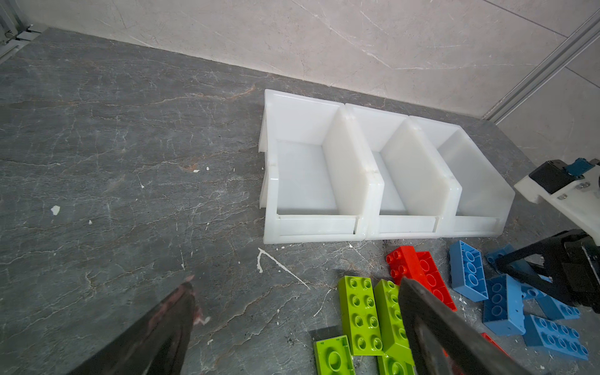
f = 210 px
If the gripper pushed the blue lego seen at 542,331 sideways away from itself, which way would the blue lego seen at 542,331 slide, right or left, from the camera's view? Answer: Right.
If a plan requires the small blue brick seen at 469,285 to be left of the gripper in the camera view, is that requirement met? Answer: No.
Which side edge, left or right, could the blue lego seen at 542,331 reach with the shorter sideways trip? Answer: Right.
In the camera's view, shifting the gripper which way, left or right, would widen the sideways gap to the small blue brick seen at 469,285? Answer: Left.
